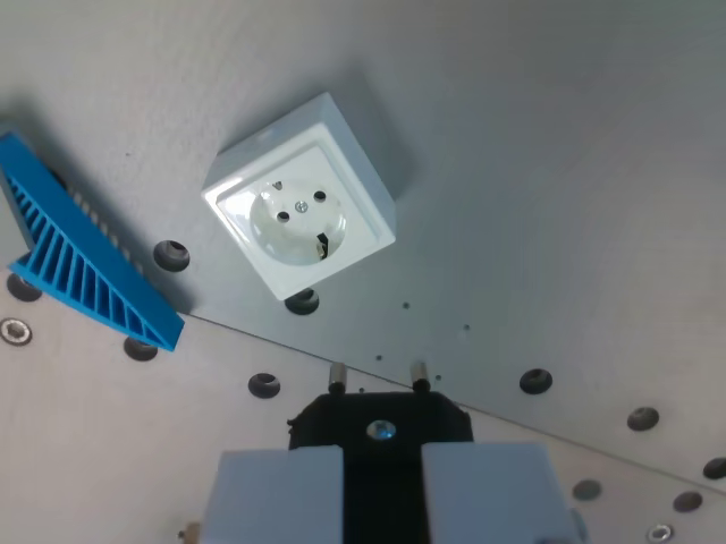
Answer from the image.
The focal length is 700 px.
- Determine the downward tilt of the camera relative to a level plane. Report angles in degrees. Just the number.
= 62
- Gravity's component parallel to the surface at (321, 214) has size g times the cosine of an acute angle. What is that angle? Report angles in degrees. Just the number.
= 81
